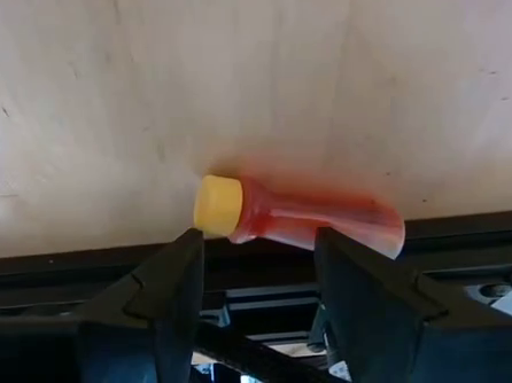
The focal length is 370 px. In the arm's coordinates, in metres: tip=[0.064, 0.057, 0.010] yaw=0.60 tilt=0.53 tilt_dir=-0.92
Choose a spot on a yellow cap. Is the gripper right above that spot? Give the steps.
Yellow cap: pixel (218, 198)
Spot straight below the gripper: (257, 234)
Gap right in the picture ≈ -0.012 m
Gap up in the picture ≈ 0.013 m
Picture right, in the arm's axes = (cos(yaw), sin(yaw)) = (cos(0.60), sin(0.60)) = (0.825, 0.565)
Picture up, in the arm's axes = (-sin(yaw), cos(yaw)) = (-0.565, 0.825)
Move = gap right * picture right + gap up * picture up = -0.012 * (0.825, 0.565) + 0.013 * (-0.565, 0.825) = (-0.017, 0.004) m
Target = tip + move = (0.064, 0.057) + (-0.017, 0.004) = (0.047, 0.061) m
Length of the move = sqrt((-0.017)^2 + 0.004^2) = 0.017 m
Lined up (within 0.02 m)? 0.017 < 0.02, so yes
